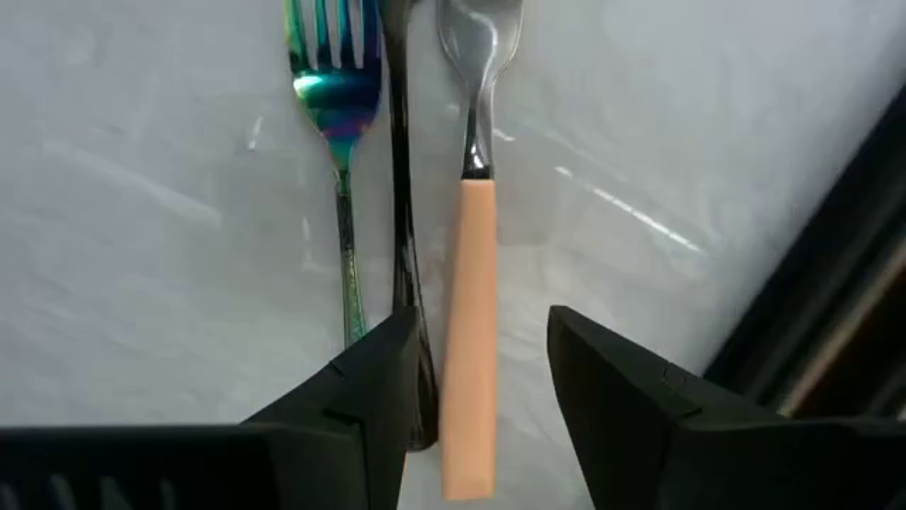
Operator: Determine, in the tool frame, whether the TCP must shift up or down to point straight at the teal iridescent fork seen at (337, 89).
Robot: It's up.
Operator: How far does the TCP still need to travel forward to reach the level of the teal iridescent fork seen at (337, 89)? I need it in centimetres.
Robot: Estimated 3.7 centimetres.
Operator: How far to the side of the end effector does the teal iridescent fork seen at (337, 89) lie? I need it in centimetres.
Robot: I'd say 4.1 centimetres to the left.
